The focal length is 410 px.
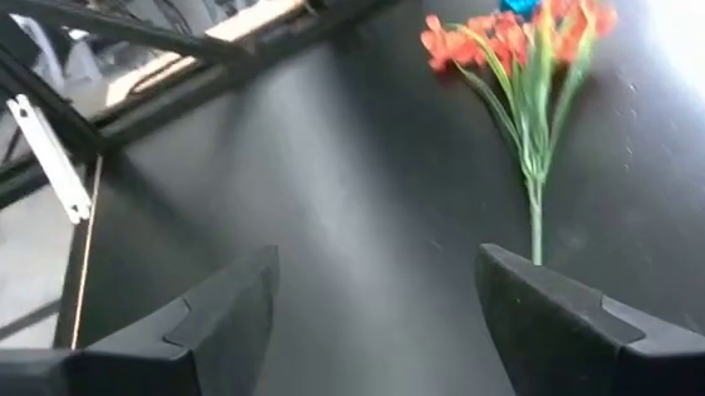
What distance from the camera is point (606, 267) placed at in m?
0.238

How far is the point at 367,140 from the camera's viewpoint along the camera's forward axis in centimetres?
37.0

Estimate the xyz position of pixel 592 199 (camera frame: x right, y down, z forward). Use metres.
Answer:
(0.156, 0.001, 0.265)

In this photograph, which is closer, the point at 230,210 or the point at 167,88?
the point at 230,210

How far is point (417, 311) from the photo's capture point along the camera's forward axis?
0.260m

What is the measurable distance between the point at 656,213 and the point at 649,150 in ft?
0.167

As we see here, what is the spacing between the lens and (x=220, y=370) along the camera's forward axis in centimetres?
6.8

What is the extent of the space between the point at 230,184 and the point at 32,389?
376 millimetres

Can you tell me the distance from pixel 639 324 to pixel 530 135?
256 mm

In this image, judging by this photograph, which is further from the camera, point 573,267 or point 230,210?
point 230,210

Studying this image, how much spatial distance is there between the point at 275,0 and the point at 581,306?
0.639 metres

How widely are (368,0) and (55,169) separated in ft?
1.380

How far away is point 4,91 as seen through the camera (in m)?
0.438

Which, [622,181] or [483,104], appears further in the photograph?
[483,104]

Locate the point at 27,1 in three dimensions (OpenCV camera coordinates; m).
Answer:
(-0.327, -0.197, 0.400)

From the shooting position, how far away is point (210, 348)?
0.208ft

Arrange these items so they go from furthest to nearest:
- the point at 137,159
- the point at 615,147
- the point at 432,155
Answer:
the point at 137,159 → the point at 432,155 → the point at 615,147

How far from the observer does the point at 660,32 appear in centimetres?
33.0

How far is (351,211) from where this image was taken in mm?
326

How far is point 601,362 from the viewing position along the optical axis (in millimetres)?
63

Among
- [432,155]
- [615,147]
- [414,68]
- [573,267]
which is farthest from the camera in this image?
[414,68]

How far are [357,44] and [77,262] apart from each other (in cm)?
38.1

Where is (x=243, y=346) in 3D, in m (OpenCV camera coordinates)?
(-0.021, 0.029, 0.078)
